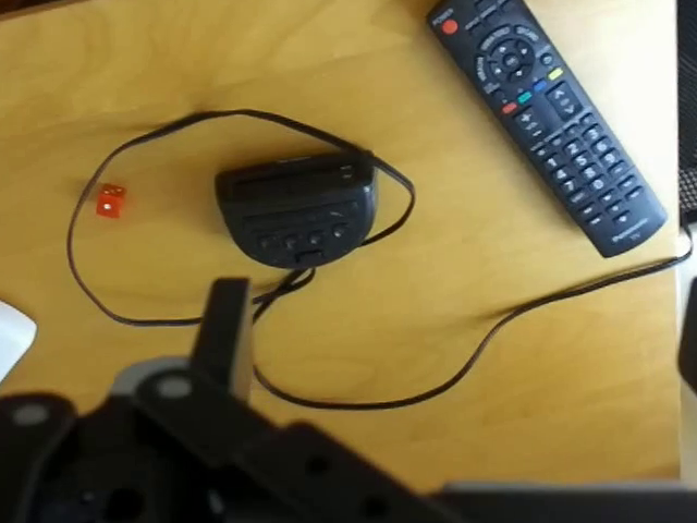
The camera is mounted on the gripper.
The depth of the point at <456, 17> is 47 cm.
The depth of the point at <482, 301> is 60 cm.
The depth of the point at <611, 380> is 65 cm.
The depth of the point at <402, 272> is 58 cm.
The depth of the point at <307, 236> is 51 cm.
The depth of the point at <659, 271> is 60 cm.
